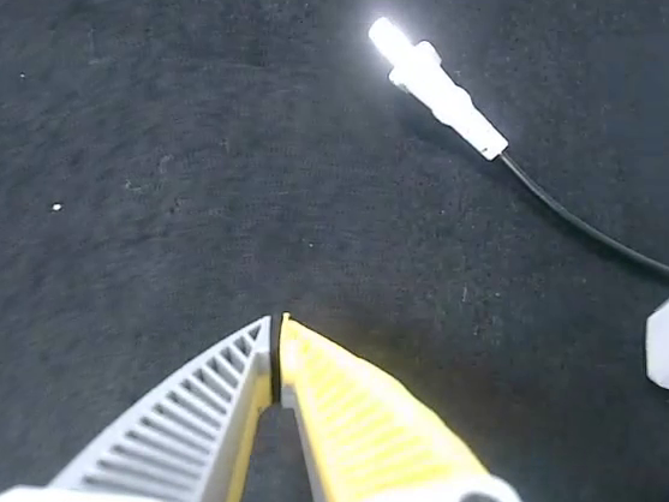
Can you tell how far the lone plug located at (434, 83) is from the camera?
About 16 cm

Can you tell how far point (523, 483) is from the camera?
About 14 cm

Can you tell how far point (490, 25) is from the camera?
About 18 cm

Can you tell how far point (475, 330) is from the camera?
About 16 cm

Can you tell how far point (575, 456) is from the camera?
About 15 cm

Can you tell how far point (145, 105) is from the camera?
About 17 cm

